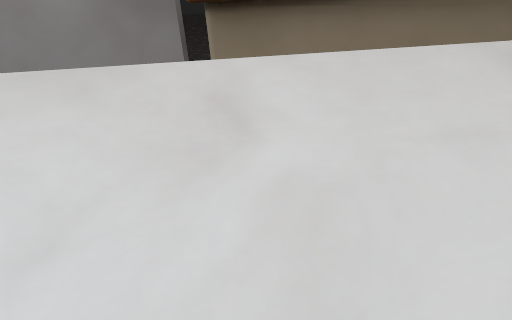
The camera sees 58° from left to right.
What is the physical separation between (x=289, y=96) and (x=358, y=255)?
397 millimetres

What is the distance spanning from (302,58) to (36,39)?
164.8 centimetres

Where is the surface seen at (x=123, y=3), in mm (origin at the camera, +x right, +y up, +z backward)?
(-584, 689, -2044)

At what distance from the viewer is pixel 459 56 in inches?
35.68

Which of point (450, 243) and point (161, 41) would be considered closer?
point (450, 243)

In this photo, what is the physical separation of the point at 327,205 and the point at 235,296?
0.164 meters

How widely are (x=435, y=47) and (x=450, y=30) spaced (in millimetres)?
646

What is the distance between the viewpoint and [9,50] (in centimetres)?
216.0

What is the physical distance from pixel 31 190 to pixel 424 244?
48.5cm

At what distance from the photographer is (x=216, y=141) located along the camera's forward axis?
683mm

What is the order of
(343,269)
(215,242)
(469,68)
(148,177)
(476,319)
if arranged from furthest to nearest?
(469,68) → (148,177) → (215,242) → (343,269) → (476,319)

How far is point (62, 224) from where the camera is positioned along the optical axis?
54.0 centimetres

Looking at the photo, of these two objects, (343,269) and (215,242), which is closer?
(343,269)

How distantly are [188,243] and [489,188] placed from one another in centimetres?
35.3

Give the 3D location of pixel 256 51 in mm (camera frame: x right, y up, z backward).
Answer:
(2, 364, -1558)

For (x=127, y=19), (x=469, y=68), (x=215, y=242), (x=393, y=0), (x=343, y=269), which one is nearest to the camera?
(x=343, y=269)

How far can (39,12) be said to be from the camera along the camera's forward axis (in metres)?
2.067

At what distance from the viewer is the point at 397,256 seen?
0.459m

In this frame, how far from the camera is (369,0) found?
1468 millimetres

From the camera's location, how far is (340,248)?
47.4 cm

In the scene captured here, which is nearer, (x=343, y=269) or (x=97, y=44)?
(x=343, y=269)

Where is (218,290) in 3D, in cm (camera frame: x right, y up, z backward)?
(-3.5, -12.3, -43.8)

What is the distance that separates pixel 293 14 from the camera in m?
1.493
